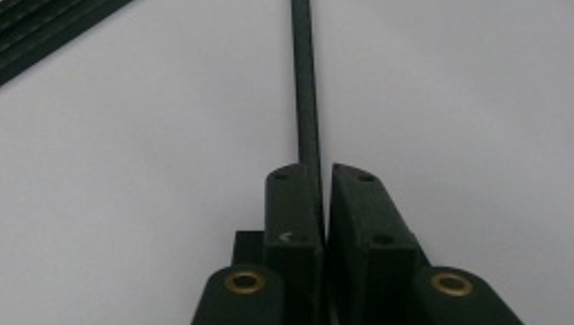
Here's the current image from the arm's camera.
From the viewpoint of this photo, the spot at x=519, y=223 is 116 millimetres away.
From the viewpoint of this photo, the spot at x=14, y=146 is 128 millimetres away.
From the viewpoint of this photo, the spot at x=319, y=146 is 126 millimetres away.
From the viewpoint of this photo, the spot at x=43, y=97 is 135 millimetres away.
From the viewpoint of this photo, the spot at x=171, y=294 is 109 millimetres away.
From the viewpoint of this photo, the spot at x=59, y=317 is 106 millimetres away.
